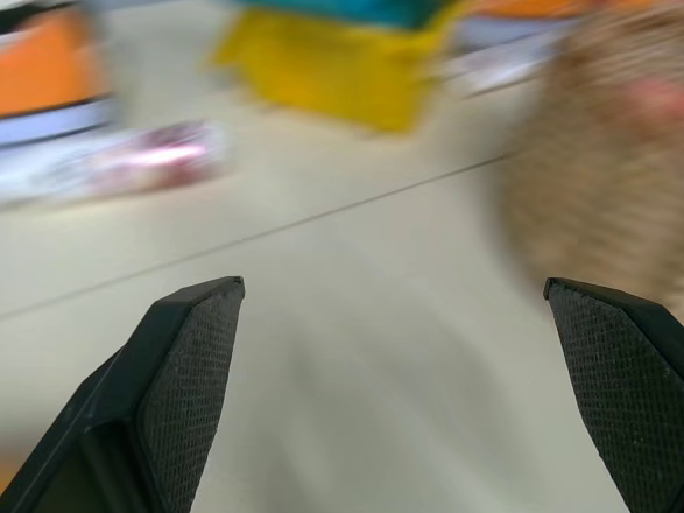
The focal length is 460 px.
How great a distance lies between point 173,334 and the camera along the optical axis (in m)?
0.070

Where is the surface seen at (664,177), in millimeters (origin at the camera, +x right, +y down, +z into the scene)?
(118, -29, 162)

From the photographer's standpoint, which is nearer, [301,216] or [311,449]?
[311,449]

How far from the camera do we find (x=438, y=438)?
0.185 metres

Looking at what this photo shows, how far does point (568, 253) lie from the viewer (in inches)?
8.10

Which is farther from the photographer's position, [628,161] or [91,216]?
[91,216]

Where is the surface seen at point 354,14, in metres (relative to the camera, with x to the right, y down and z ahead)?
(0.008, -0.149, 0.281)

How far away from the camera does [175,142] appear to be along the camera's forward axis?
0.934 feet

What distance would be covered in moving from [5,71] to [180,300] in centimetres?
28.9

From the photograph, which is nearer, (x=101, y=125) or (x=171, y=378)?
(x=171, y=378)

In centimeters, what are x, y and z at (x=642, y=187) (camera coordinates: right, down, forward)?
(11.4, -2.6, 16.9)

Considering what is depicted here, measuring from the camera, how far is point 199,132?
0.289 meters

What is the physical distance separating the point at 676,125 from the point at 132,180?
279 mm

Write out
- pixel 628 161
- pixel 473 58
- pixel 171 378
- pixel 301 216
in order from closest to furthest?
pixel 171 378
pixel 628 161
pixel 301 216
pixel 473 58

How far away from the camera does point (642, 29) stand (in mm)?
261

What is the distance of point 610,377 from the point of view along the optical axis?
77mm

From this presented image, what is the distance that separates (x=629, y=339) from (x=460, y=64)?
374 millimetres

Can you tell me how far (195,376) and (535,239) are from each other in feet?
0.627

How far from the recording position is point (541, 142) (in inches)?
8.23

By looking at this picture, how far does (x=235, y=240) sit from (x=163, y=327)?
0.200m

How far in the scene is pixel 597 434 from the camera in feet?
0.267

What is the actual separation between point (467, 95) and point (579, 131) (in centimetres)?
20.9

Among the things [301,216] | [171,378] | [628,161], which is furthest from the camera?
[301,216]
